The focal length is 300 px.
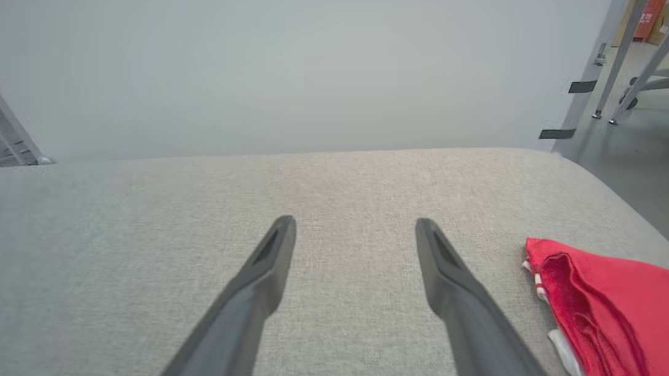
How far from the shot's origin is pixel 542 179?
1.117ft

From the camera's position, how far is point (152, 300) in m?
0.226

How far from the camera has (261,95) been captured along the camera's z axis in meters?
0.586

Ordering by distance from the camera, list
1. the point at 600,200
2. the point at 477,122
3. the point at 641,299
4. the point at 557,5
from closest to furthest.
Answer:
the point at 641,299 → the point at 600,200 → the point at 557,5 → the point at 477,122

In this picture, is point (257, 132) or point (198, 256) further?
point (257, 132)

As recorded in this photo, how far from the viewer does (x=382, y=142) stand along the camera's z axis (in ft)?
2.042

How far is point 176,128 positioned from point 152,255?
1.526ft

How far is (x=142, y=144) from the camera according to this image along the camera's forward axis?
68.4 cm

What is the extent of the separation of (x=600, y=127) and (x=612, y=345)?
4.754 feet

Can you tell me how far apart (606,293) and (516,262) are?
0.234ft

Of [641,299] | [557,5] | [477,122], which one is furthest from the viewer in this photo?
[477,122]

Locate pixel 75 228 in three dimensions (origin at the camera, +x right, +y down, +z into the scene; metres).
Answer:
(-0.259, 0.041, 0.300)

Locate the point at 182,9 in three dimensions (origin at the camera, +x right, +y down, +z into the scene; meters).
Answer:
(-0.252, -0.297, 0.507)

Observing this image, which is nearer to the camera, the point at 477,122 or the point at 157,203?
the point at 157,203

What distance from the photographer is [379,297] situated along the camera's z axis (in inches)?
8.57

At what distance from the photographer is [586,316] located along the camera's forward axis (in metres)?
0.171

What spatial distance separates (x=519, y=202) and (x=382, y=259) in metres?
0.166

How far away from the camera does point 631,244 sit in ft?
0.830

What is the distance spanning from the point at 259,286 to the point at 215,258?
0.196m

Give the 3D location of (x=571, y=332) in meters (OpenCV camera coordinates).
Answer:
(0.146, 0.089, 0.174)

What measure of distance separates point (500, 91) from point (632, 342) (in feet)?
1.607

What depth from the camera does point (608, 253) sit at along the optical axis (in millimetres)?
244

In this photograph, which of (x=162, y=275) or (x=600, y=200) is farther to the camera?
(x=600, y=200)
